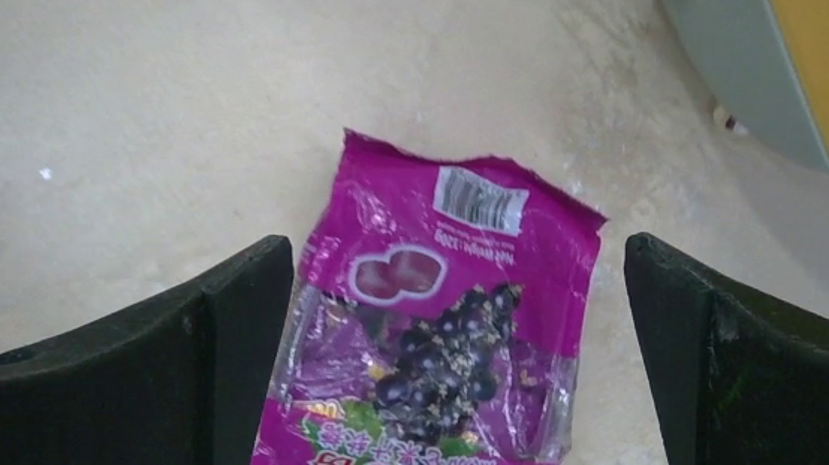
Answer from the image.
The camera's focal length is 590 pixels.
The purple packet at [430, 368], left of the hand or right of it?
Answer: left
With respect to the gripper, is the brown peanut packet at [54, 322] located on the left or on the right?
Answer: not in view
